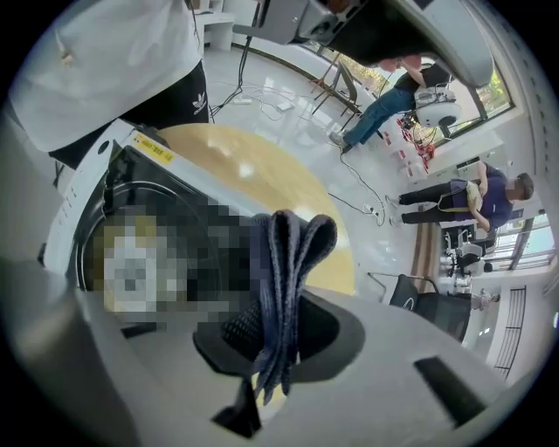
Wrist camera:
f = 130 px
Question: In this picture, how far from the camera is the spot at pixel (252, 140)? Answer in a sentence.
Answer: It's about 0.23 m away.

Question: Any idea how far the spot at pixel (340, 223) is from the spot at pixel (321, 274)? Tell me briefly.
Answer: approx 0.11 m

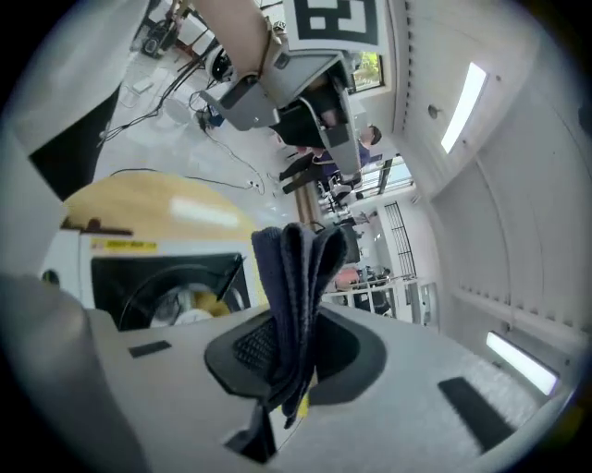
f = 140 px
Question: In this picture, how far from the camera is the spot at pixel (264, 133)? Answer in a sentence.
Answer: It's about 2.14 m away.

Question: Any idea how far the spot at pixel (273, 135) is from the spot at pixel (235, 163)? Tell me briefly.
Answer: approx 1.36 m

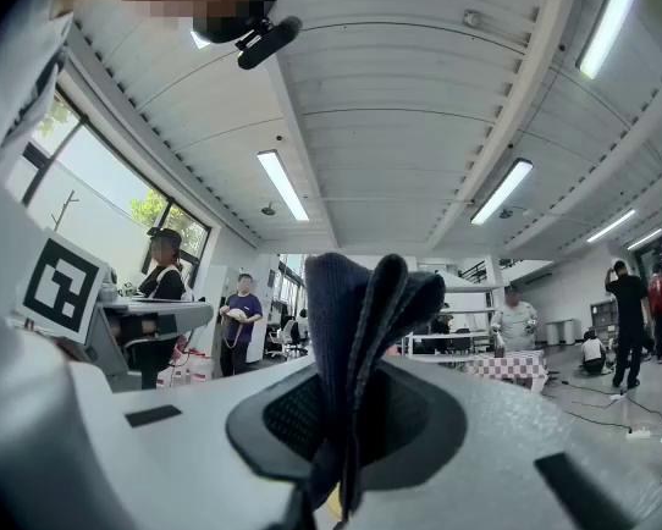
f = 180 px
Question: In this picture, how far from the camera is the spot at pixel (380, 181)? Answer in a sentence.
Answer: It's about 2.16 m away.

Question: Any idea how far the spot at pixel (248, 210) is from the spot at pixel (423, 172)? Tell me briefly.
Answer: approx 2.84 m

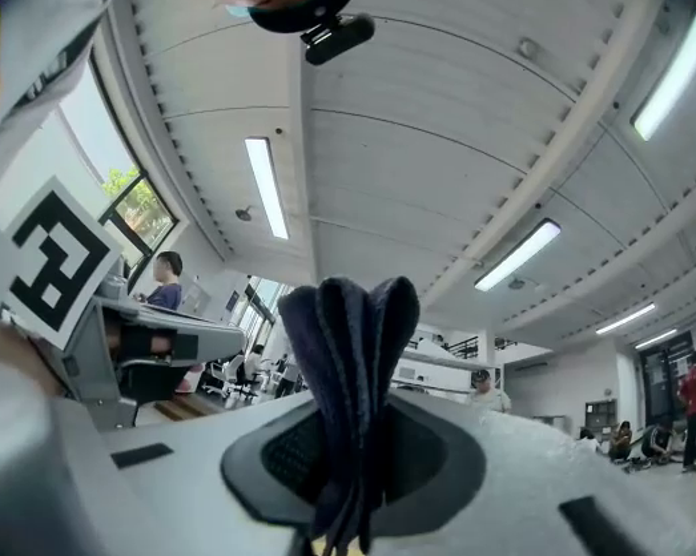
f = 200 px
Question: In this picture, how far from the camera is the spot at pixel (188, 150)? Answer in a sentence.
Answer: It's about 1.84 m away.

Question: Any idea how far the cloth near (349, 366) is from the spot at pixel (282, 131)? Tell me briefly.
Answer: approx 2.08 m

